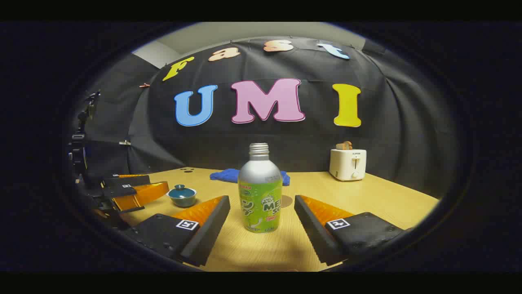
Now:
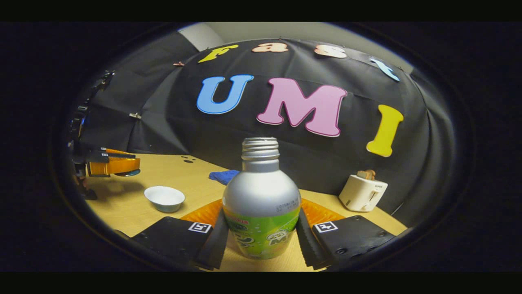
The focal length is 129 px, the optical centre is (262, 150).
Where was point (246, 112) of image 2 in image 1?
[222, 117]
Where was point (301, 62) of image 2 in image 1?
[255, 62]
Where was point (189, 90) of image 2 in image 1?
[165, 109]
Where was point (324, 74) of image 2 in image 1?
[276, 69]
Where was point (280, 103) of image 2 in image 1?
[247, 103]
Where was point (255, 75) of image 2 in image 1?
[218, 84]
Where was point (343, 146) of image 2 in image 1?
[312, 126]
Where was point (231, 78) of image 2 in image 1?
[199, 91]
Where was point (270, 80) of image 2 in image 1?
[232, 85]
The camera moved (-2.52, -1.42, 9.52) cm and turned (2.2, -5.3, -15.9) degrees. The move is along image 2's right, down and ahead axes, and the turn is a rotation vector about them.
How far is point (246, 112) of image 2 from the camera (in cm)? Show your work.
Match in image 1: (222, 117)
Lens distortion: too large to triangulate
Depth ~ 58.7 cm
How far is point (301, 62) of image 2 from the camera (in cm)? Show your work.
Match in image 1: (255, 62)
Lens distortion: too large to triangulate
Depth ~ 49.8 cm
